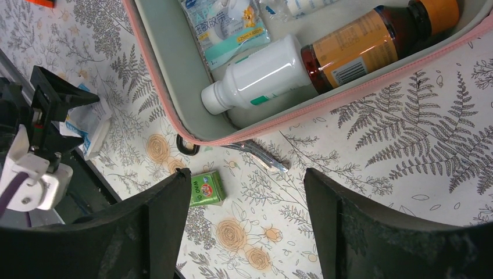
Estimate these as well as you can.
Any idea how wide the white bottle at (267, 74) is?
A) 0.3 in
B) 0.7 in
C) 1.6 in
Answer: C
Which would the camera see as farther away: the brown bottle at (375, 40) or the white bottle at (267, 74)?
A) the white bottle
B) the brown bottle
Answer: A
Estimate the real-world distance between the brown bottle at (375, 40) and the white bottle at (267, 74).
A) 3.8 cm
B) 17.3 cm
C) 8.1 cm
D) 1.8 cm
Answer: C
